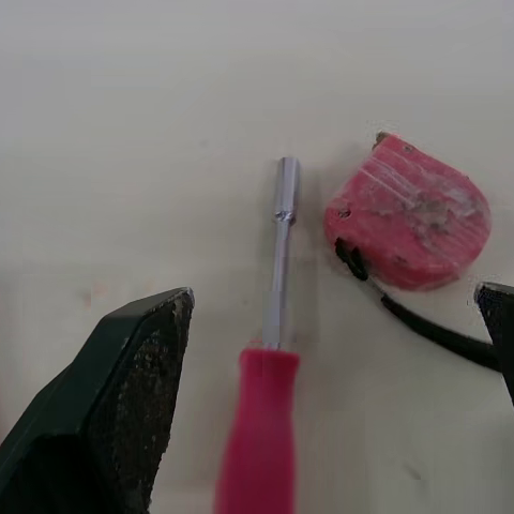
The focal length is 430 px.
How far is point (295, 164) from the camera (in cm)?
18.7
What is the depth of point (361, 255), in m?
0.156
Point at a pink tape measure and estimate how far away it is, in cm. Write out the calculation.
Position in the image: (408, 225)
Opposite edges: (347, 181), (467, 266)
Span in the image = √((467 - 347)² + (266 - 181)²) = 147 px
Real span ≈ 5.4 cm
Depth = focal length · real span / span in the image = 430 · 5.4 / 147 = 15.8 cm
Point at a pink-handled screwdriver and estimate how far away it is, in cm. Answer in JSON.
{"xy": [273, 332], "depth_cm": 13.8}
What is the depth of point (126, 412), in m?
0.065
